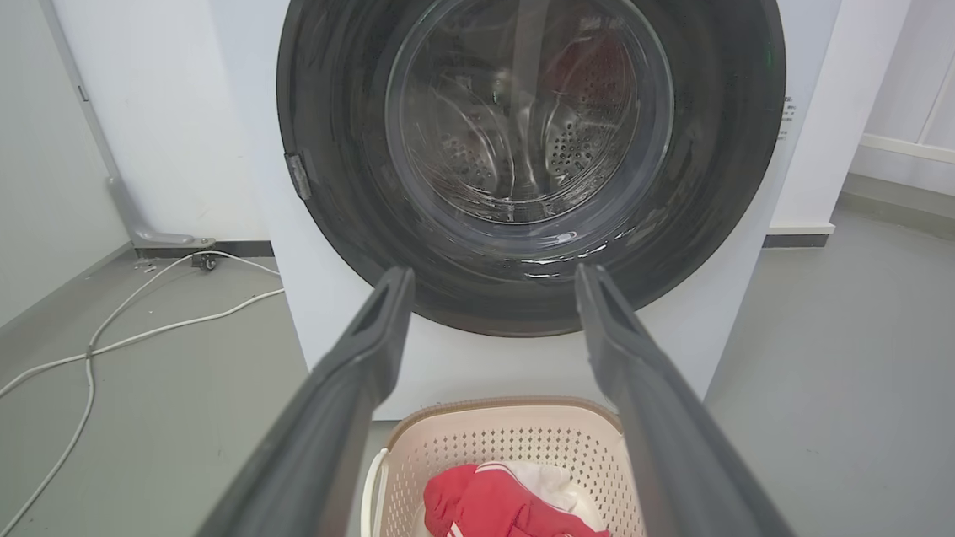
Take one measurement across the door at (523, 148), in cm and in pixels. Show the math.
True size ≈ 48.9 cm
Edge pixels: (285, 148), (773, 148)
Size in pixels = 773 - 285 = 488 px
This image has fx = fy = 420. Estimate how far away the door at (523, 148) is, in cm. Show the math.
Distance = focal length * true size / size in pixels = 420 * 48.9 / 488 = 42.1 cm
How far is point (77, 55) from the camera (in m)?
0.893
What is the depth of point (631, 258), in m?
0.483
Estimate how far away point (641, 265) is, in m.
0.483
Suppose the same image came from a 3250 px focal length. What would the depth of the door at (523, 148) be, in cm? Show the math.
Distance = focal length * true size / size in pixels = 3250 * 48.9 / 488 = 325.7 cm
